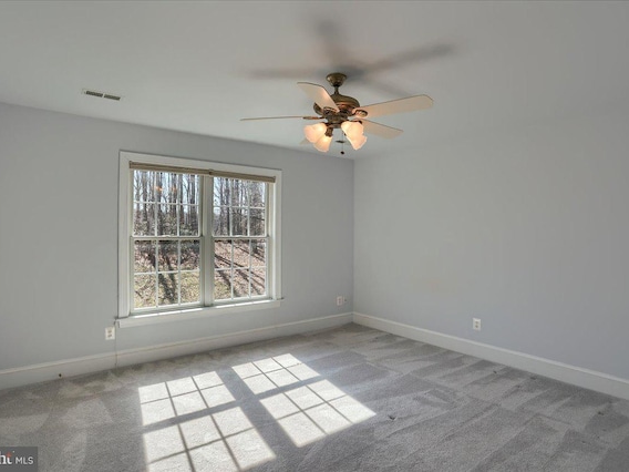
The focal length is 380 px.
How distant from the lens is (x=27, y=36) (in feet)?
6.97

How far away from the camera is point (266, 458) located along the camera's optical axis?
2.30 metres

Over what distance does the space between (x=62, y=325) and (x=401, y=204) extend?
3915 millimetres

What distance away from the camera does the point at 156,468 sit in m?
2.19

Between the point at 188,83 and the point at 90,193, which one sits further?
the point at 90,193

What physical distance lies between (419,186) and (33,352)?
4311mm

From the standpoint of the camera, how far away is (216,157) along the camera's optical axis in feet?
14.4

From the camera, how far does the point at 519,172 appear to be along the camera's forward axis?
3.78 m

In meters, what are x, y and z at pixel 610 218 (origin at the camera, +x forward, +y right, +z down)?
(3.21, 2.49, -0.14)

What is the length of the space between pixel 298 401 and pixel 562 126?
335cm

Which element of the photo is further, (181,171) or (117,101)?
(181,171)

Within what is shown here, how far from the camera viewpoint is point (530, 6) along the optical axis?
5.94 feet

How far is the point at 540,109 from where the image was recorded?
10.7ft

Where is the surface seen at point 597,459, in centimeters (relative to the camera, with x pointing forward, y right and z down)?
(229, 170, 134)

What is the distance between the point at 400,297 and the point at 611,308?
7.37ft

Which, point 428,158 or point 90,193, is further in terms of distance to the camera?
point 428,158

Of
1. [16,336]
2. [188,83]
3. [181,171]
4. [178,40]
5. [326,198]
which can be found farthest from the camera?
[326,198]

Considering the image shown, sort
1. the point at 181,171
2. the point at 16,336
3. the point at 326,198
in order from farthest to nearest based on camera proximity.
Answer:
the point at 326,198 > the point at 181,171 > the point at 16,336

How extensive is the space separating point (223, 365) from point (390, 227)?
2695mm

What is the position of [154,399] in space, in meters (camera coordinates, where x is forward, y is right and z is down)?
(3.06, -1.28, 1.30)

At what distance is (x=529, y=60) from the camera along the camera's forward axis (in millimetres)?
2379

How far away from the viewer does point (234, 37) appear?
2122 mm

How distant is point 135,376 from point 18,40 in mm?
2760
